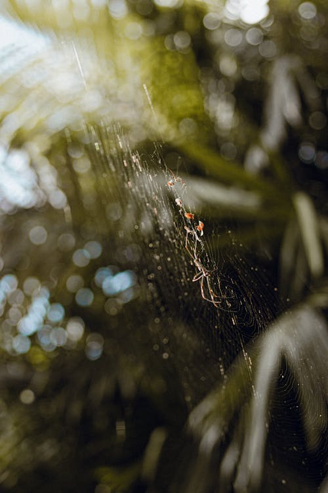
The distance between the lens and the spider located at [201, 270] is 60 centimetres.
